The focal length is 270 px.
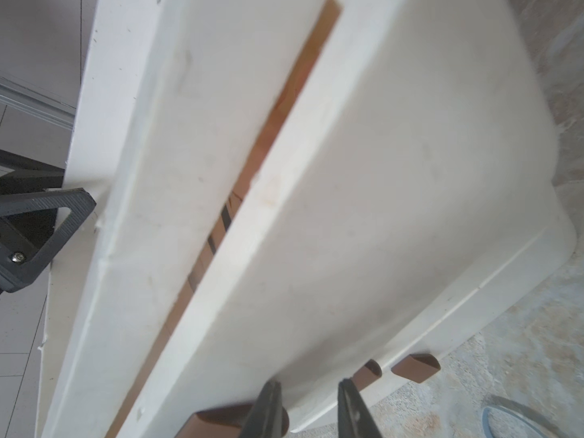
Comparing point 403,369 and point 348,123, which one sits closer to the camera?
point 348,123

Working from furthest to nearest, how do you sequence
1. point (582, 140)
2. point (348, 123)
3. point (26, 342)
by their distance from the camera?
point (26, 342) → point (582, 140) → point (348, 123)

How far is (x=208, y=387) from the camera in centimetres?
8.4

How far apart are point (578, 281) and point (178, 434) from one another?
247 millimetres

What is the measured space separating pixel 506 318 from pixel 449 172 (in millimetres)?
207

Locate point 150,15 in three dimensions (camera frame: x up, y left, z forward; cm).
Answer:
(11.8, 8.7, 18.2)

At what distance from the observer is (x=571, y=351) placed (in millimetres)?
162

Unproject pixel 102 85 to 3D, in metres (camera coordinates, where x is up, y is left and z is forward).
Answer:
(0.088, 0.134, 0.206)

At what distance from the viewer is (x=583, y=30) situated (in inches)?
7.93

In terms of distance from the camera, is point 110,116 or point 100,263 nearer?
point 100,263

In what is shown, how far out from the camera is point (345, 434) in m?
0.072

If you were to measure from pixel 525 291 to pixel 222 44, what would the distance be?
222 mm

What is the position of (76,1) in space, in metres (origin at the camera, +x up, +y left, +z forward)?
(0.246, 0.259, 0.359)

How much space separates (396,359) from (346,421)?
0.102m

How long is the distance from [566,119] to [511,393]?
19.5 centimetres

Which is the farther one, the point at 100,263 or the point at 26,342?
the point at 26,342

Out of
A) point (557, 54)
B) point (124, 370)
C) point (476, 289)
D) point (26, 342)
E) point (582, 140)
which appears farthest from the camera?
point (26, 342)

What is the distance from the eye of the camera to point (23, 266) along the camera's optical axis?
22.7cm

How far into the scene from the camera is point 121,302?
0.073 metres

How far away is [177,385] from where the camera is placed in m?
0.077

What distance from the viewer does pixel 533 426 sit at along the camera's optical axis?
166mm

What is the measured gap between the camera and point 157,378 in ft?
0.272

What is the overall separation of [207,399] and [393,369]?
12.3 cm
